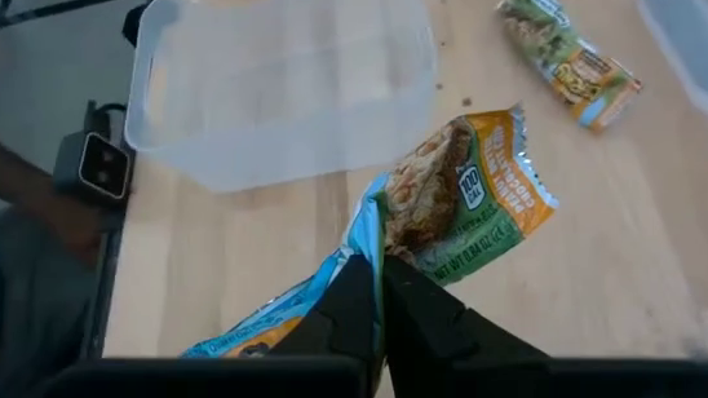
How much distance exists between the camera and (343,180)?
308 millimetres

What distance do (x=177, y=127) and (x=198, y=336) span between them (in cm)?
18.0

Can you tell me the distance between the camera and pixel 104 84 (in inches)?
63.54

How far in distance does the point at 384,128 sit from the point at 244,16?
225mm

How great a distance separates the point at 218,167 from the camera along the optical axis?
0.282m

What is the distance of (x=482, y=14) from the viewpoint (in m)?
0.342

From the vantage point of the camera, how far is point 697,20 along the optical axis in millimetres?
303

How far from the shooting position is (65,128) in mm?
1555

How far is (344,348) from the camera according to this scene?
6.1 cm

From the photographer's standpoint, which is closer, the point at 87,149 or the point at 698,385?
the point at 698,385

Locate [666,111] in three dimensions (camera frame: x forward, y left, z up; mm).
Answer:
(282, -204, 57)

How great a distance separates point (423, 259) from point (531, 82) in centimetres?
24.5

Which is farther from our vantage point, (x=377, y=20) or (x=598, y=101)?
(x=377, y=20)

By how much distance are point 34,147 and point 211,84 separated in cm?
162.2

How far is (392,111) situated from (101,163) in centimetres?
22.8

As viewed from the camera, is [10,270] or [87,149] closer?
[87,149]

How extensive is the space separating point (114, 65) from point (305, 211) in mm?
1731

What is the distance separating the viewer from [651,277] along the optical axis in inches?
9.68

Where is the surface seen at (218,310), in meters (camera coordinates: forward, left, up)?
(0.285, 0.094, -0.077)

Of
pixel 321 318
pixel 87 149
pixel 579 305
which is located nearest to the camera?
pixel 321 318

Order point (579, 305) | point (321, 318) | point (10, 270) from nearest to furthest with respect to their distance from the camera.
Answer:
1. point (321, 318)
2. point (579, 305)
3. point (10, 270)

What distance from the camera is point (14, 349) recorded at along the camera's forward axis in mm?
554

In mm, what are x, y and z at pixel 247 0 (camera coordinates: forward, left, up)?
(404, 104, 194)
